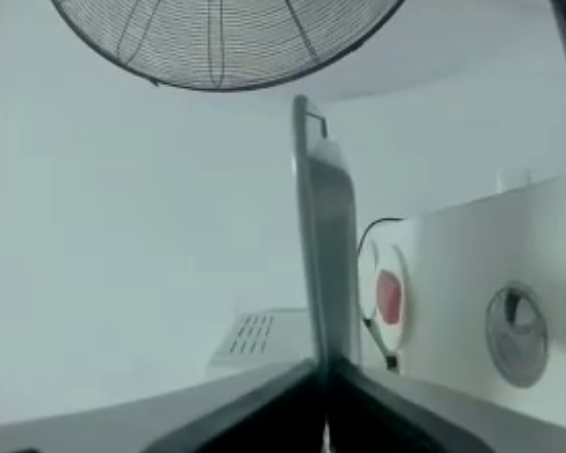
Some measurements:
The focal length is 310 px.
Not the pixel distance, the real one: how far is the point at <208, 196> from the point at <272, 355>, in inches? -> Approximately 15.3 in.
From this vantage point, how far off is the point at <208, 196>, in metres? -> The camera is 0.690 m from the point at <208, 196>.
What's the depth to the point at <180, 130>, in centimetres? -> 70.2 cm from the camera.
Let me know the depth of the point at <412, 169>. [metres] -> Around 0.645 m.
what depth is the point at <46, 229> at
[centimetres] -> 72.6 cm from the camera.
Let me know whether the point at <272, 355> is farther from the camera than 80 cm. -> No.
